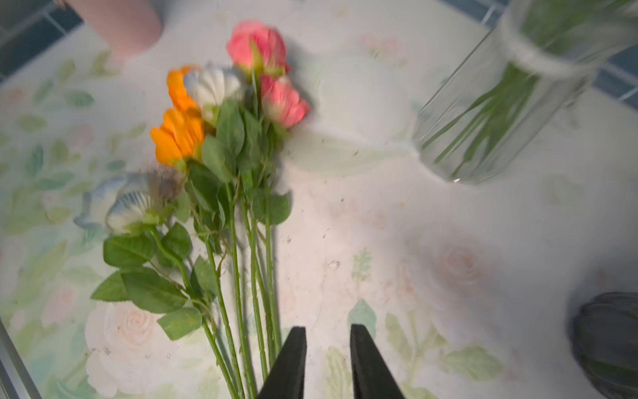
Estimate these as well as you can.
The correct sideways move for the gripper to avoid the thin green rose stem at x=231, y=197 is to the right.
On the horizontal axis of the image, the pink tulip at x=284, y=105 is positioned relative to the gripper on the left.
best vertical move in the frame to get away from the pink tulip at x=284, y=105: down
